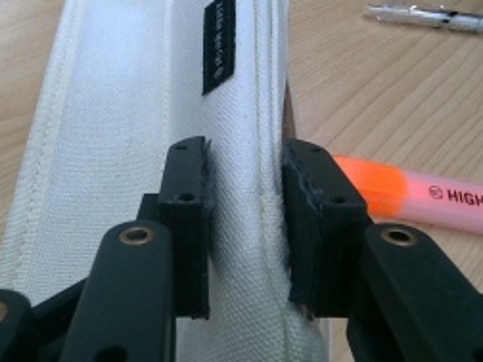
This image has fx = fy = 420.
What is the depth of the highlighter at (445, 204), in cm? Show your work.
Actual size ≈ 2.3 cm
Edges: (442, 225), (450, 180)
Size in pixels = √((450 − 442)² + (225 − 180)²) = 46 px
Distance = focal length × actual size / size in pixels = 420 × 2.3 / 46 = 21.0 cm
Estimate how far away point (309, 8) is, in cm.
27.1
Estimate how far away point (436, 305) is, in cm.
5.8
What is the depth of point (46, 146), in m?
0.18
